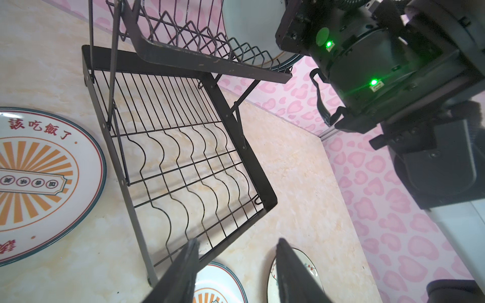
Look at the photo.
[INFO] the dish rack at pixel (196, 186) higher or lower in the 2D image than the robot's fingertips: higher
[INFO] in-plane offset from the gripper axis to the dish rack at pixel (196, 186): left: 88 millimetres, down: 141 millimetres
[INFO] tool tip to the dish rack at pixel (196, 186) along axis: 231 millimetres
